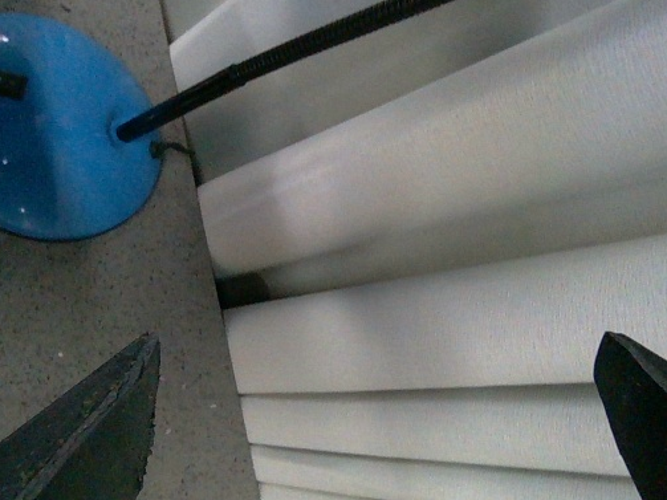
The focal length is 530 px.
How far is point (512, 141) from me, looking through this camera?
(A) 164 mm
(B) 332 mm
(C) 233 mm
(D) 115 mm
C
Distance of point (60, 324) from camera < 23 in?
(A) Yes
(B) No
A
